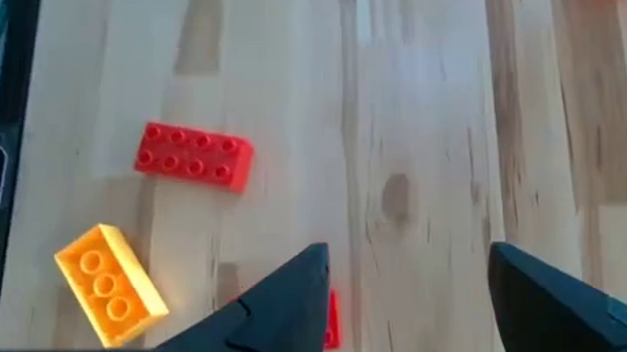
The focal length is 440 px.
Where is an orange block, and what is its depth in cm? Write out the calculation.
Location: (100, 266)
Endpoints: (80, 236), (139, 333)
Apparent size = √((139 − 80)² + (333 − 236)²) = 114 px
Actual size ≈ 6.7 cm
Depth = focal length × actual size ÷ apparent size = 440 × 6.7 ÷ 114 = 25.9 cm
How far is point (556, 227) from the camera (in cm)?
26.8
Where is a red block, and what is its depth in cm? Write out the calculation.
Location: (182, 152)
Endpoints: (141, 144), (249, 167)
Apparent size = √((249 − 141)² + (167 − 144)²) = 110 px
Actual size ≈ 6.6 cm
Depth = focal length × actual size ÷ apparent size = 440 × 6.6 ÷ 110 = 26.4 cm
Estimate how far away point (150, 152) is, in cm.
26.5
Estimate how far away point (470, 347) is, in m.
0.257
